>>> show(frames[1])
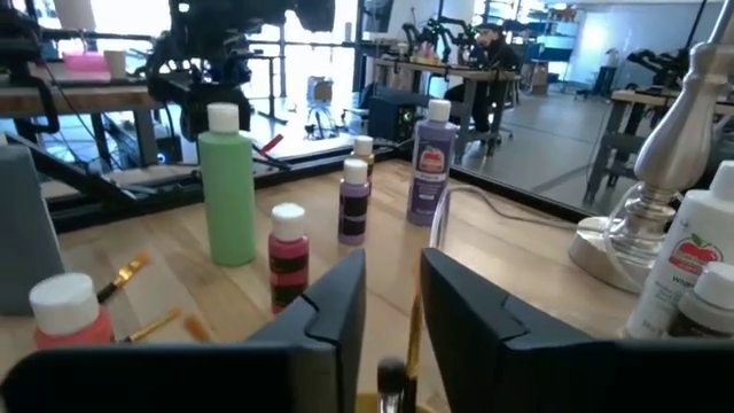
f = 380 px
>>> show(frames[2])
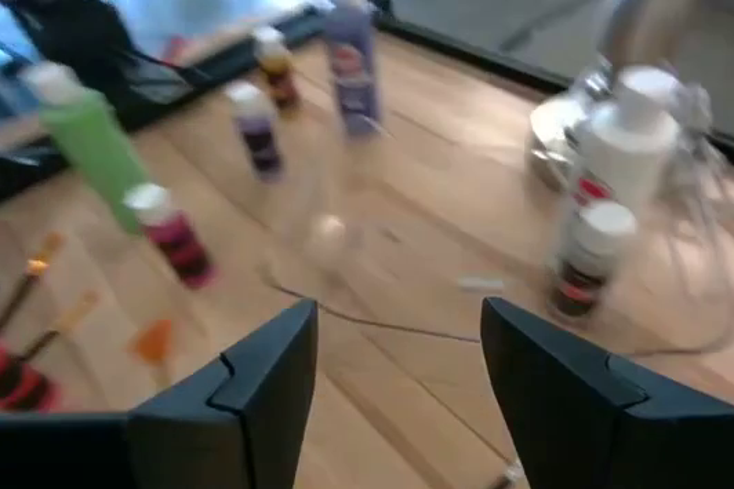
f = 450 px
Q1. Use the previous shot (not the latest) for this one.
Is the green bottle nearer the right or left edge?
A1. left

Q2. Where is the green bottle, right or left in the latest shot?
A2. left

